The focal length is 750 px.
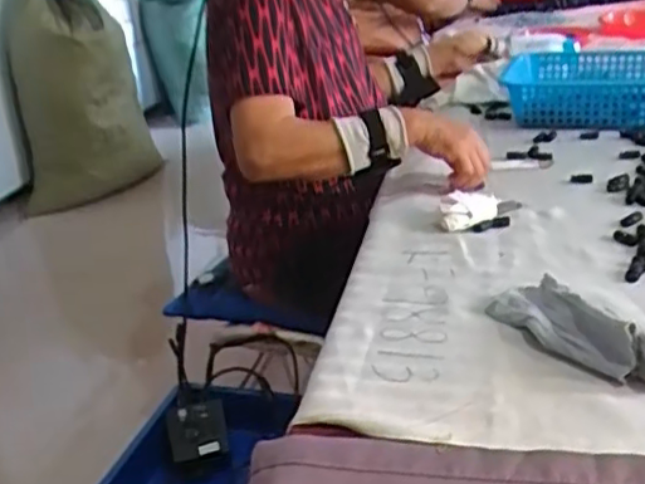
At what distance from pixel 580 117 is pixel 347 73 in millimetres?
375

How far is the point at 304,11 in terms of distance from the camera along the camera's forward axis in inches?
41.91

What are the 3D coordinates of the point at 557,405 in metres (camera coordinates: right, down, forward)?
(0.180, 0.125, 0.571)

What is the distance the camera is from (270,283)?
116.7cm

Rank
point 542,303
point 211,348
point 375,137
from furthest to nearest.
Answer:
point 211,348, point 375,137, point 542,303

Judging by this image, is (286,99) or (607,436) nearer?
(607,436)

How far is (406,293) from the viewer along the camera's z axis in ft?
2.459

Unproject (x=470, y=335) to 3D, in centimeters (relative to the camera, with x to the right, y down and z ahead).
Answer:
(13.3, 8.4, 67.2)

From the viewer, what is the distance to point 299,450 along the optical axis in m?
0.540

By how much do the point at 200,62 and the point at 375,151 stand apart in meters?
1.436

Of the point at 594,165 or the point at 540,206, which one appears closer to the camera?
the point at 540,206

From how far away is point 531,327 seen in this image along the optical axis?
0.641m

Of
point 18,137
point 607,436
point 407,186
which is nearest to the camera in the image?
point 607,436

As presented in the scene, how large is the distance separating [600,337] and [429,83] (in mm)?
841

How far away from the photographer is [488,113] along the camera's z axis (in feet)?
4.246

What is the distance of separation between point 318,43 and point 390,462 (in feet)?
2.294

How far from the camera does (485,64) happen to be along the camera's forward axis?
1.375 m

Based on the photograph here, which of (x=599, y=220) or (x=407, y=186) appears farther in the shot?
(x=407, y=186)

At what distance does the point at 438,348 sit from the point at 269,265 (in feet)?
1.739

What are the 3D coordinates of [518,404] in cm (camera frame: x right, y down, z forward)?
(15.2, 12.6, 57.9)

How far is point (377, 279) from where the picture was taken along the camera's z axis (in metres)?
0.779

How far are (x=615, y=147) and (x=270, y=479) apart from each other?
0.764 metres

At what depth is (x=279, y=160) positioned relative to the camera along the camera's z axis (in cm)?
92.1
